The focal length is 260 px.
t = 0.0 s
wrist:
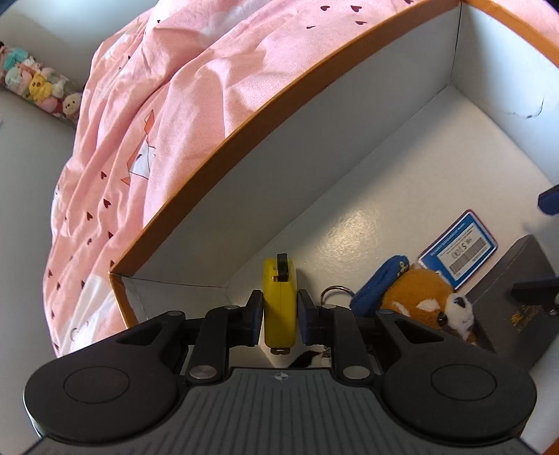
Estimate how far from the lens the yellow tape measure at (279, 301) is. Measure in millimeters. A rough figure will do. 137
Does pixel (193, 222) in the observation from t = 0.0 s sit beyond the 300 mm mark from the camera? no
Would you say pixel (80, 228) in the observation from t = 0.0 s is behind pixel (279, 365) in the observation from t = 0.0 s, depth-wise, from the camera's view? yes
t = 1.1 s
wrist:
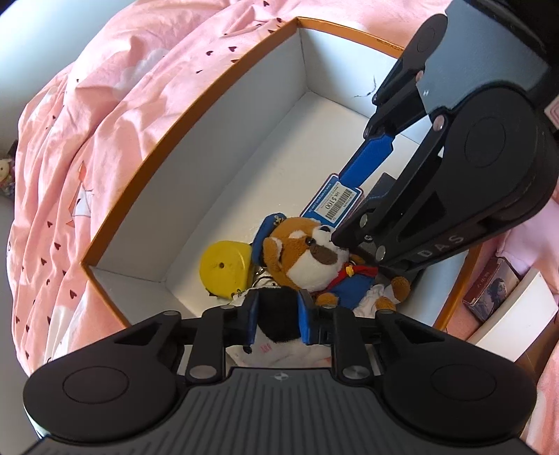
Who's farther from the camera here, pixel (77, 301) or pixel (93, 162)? pixel (93, 162)
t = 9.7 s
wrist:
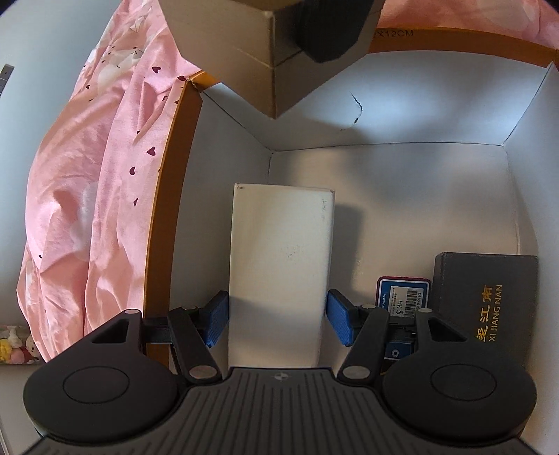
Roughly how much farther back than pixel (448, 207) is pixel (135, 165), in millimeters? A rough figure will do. 111
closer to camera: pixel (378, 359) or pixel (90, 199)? pixel (378, 359)
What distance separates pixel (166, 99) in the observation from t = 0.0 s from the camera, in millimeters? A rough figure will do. 282
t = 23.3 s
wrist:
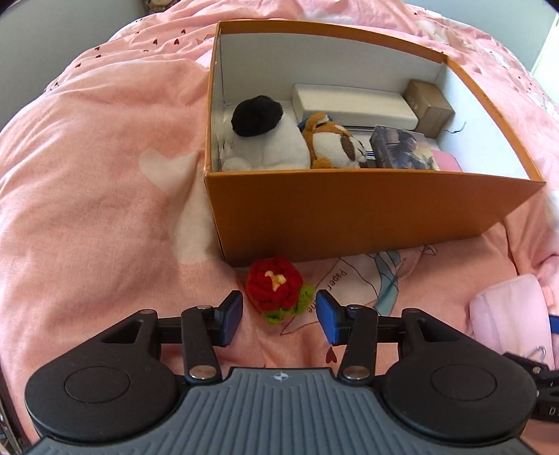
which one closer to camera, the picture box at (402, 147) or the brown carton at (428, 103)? picture box
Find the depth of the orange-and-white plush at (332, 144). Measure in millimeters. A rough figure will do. 194
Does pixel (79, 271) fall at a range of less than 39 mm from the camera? no
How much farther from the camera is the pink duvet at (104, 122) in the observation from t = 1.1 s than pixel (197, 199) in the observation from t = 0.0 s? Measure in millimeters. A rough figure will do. 209
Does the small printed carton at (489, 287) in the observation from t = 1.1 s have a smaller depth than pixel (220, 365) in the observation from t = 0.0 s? no
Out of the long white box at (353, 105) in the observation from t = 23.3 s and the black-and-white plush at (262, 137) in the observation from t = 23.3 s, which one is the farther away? long white box
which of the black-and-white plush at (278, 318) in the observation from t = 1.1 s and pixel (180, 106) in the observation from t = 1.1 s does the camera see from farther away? pixel (180, 106) in the observation from t = 1.1 s
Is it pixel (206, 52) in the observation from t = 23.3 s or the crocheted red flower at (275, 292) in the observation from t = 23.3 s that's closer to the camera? crocheted red flower at (275, 292) in the observation from t = 23.3 s
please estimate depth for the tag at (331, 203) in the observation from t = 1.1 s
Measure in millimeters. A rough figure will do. 243
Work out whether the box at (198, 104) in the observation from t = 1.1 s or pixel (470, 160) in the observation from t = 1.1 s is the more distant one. box at (198, 104) in the observation from t = 1.1 s
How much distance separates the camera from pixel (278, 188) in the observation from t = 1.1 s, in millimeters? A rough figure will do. 260
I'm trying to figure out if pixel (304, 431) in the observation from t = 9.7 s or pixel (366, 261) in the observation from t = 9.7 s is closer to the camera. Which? pixel (304, 431) in the observation from t = 9.7 s
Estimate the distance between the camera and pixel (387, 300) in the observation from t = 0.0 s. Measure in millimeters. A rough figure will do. 128
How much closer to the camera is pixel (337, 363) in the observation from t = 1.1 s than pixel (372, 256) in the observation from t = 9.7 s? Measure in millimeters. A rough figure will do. 110
